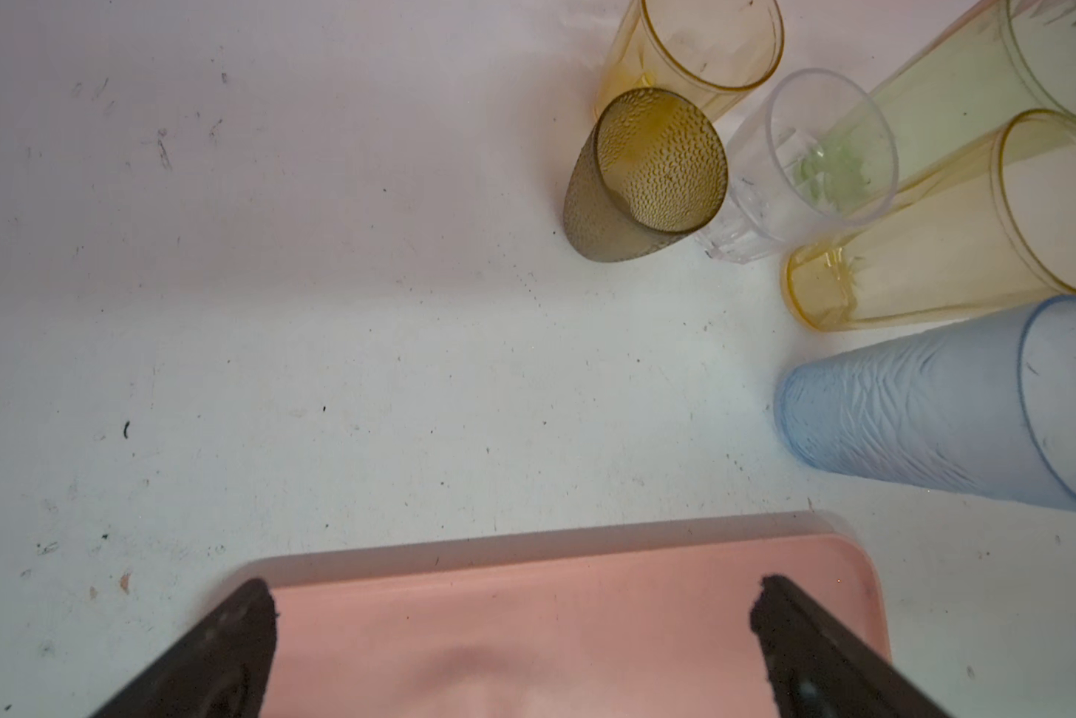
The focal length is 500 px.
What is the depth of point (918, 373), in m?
0.232
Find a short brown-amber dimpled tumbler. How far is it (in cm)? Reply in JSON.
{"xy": [631, 216], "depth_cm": 23.2}
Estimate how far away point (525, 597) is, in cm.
26.3
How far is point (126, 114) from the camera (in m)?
0.263
